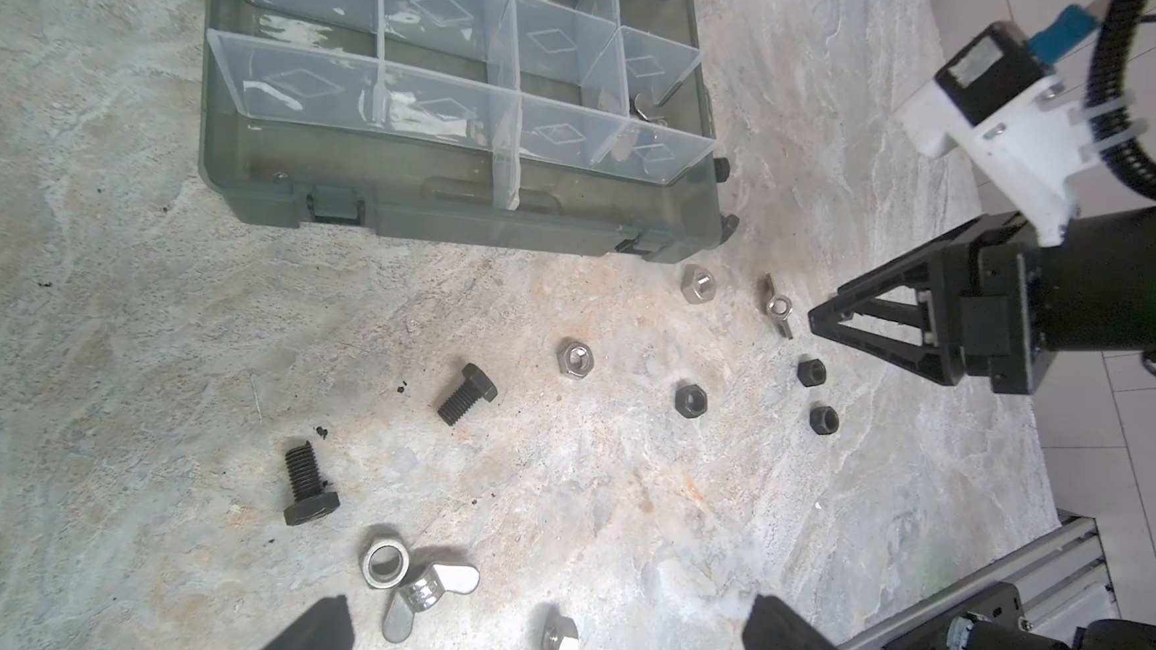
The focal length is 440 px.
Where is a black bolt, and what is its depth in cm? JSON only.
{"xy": [475, 389], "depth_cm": 26.1}
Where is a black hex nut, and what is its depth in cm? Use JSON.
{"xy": [692, 400], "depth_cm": 33.5}
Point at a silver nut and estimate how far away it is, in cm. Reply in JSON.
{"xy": [696, 281], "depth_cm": 35.2}
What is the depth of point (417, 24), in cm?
27.8
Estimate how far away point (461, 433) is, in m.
0.269
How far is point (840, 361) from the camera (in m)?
0.410
